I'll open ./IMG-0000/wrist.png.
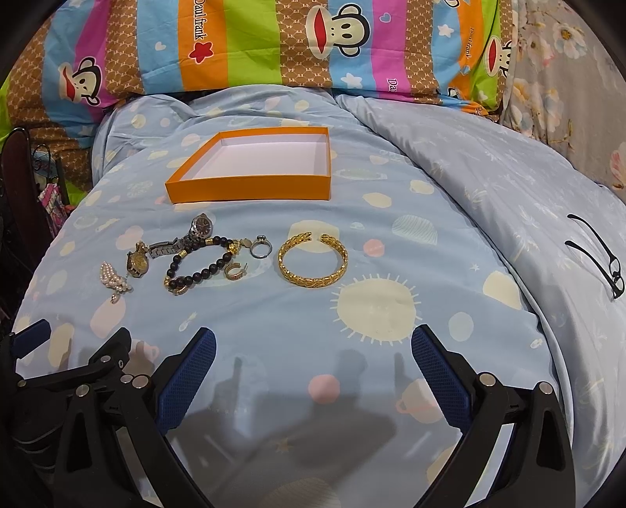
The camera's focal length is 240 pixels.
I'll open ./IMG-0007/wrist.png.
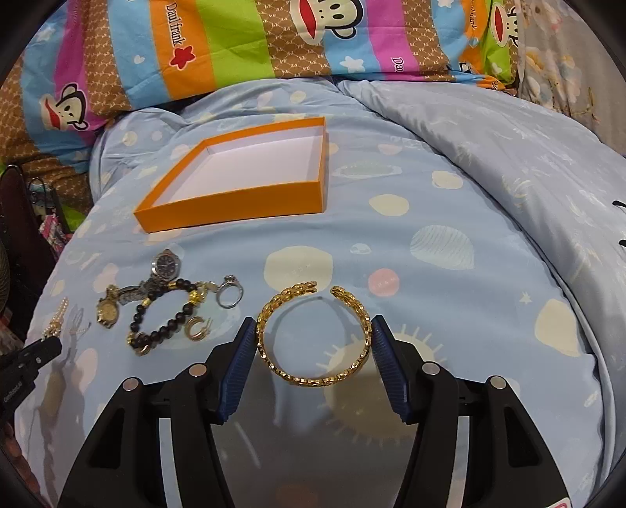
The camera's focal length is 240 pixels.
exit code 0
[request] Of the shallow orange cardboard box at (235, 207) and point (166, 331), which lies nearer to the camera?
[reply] Point (166, 331)
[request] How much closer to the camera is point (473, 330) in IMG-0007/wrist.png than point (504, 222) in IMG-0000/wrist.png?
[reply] 9.4 centimetres
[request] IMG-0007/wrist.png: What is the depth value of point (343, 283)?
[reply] Approx. 15.3 centimetres
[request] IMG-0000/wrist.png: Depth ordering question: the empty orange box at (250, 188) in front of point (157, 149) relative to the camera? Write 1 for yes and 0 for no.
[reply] 1
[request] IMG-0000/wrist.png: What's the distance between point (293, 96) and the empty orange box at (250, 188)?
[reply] Approx. 40.6 centimetres
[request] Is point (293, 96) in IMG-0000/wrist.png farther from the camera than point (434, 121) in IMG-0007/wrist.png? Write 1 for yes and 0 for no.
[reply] 1
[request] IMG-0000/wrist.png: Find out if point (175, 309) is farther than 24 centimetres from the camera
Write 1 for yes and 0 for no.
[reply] 0
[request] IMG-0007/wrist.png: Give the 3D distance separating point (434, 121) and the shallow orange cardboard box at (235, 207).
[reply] Approx. 29.0 centimetres
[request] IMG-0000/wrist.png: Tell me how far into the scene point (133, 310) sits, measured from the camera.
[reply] Approx. 16.6 centimetres
